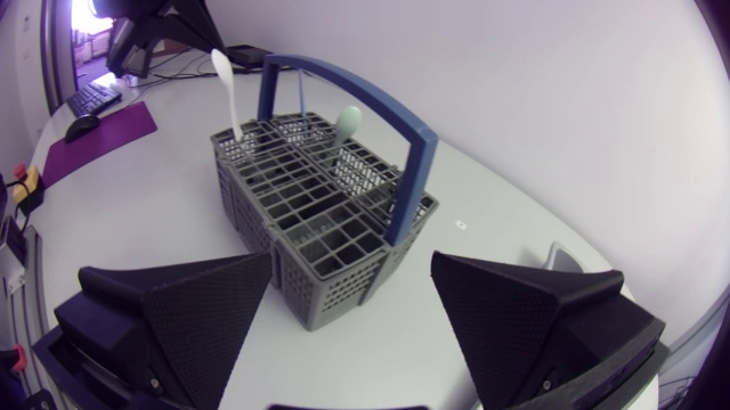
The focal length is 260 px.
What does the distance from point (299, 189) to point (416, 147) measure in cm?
11.6

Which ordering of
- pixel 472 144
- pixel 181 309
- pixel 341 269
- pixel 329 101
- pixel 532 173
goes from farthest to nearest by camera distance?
pixel 329 101
pixel 472 144
pixel 532 173
pixel 341 269
pixel 181 309

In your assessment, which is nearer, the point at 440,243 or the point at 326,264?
the point at 326,264

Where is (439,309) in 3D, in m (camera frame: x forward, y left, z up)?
(0.284, -0.105, -0.145)

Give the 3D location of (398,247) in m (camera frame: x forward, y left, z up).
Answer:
(0.202, -0.035, -0.045)

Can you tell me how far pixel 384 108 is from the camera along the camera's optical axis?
0.521 feet

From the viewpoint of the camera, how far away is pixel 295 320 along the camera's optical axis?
0.244 meters

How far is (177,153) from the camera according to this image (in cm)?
40.5

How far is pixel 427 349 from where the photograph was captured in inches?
9.53

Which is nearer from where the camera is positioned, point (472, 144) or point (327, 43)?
point (472, 144)

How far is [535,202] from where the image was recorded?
0.525 m

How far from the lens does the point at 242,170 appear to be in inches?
8.88

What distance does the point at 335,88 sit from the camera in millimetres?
798

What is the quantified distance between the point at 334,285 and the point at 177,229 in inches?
9.79

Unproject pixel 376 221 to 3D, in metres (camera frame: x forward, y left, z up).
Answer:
(0.206, -0.018, -0.024)

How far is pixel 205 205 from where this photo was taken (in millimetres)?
332

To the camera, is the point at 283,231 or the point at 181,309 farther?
the point at 283,231

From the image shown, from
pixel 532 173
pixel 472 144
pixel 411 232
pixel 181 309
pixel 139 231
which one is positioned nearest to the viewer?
pixel 181 309

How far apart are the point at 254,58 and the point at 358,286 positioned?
921 mm

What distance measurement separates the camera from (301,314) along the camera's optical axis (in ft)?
0.740

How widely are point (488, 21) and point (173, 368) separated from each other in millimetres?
682

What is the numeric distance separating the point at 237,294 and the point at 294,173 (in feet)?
0.572

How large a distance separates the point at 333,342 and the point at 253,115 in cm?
51.3
